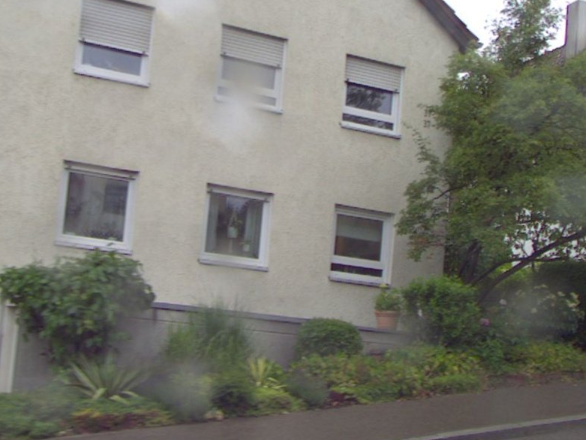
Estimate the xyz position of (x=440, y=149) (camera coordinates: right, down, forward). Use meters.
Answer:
(2.44, -1.13, 12.96)

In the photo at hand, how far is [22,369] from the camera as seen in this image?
8.10 m

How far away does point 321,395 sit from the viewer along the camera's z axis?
7833 millimetres

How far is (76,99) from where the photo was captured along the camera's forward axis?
37.5 ft

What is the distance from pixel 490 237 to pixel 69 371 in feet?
19.8

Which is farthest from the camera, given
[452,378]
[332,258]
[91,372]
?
[332,258]

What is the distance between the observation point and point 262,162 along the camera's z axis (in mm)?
12708

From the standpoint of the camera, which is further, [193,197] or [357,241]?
[357,241]

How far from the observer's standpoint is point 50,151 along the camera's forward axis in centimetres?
1118

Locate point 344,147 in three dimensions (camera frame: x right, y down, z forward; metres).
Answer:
(0.89, -1.22, 13.42)

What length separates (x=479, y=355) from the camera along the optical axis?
385 inches

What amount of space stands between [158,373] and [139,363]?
0.24 m

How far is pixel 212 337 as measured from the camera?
8657 mm

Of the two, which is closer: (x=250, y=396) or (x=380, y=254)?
(x=250, y=396)

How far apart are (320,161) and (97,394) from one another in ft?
24.6

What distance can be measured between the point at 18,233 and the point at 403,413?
20.3 feet

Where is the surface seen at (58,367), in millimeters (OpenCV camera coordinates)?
(-2415, 1459, 7328)

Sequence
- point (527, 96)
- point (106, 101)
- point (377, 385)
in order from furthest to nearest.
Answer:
point (106, 101), point (527, 96), point (377, 385)

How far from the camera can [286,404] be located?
745 centimetres

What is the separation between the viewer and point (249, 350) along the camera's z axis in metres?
8.13

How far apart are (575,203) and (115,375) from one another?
21.6 feet

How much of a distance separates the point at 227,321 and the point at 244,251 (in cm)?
398

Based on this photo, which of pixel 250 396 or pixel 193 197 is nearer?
pixel 250 396
